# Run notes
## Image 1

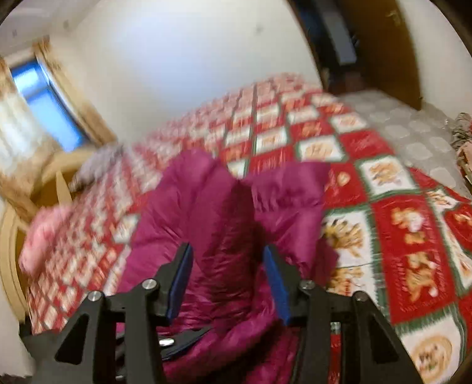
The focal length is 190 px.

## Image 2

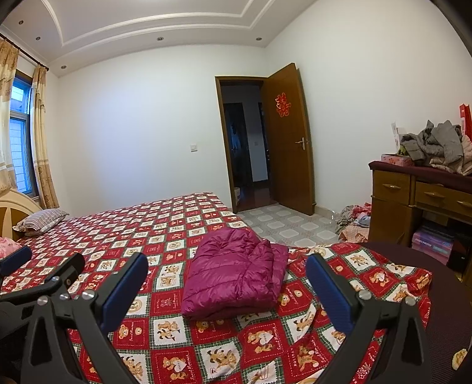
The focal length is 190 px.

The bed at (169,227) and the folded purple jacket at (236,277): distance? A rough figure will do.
26 inches.
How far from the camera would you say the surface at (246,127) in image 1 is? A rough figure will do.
22 inches.
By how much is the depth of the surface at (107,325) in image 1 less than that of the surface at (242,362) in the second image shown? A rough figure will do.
7 inches.
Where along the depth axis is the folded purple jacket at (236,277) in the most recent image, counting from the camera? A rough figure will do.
15 inches.
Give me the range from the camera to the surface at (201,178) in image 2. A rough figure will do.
103 inches.
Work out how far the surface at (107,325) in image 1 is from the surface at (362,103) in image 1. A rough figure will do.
93 inches.
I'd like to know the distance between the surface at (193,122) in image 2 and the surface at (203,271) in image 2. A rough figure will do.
95 inches.
